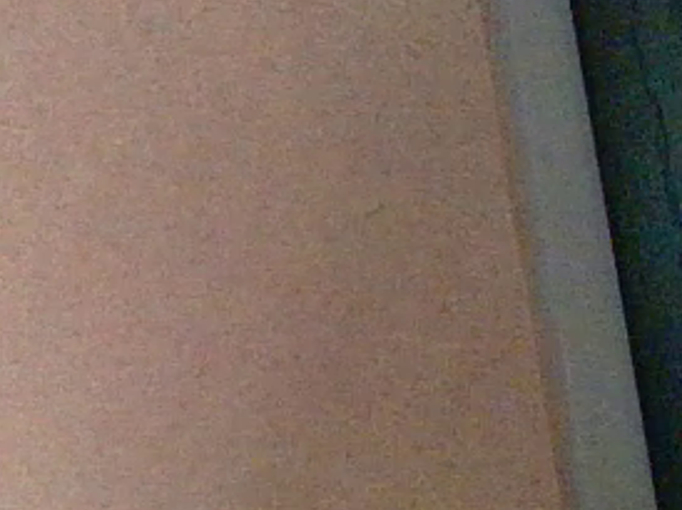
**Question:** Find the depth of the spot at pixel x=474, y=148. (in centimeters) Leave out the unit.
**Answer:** 11.3

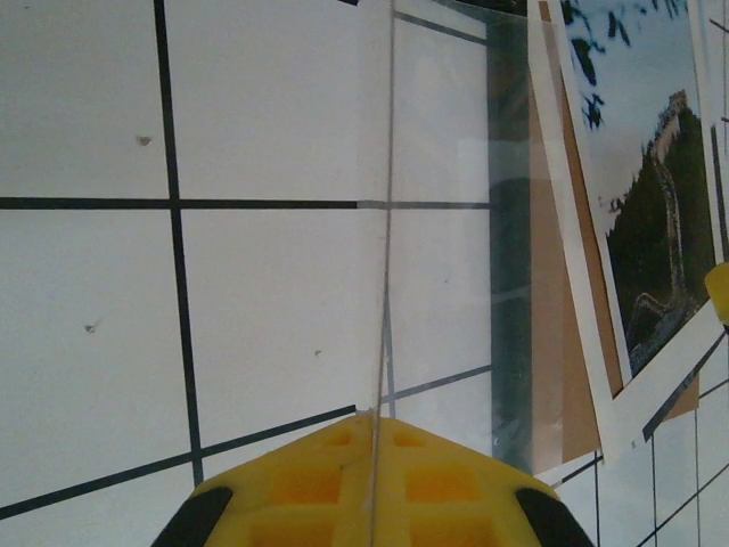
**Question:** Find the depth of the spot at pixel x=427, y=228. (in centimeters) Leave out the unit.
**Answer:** 24.8

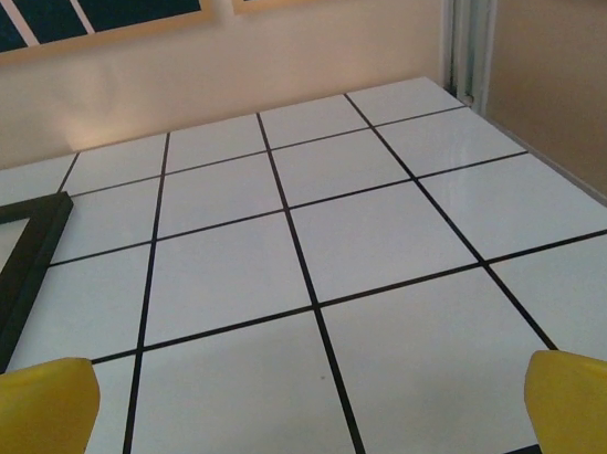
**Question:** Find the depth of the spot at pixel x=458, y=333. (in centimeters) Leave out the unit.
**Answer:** 21.9

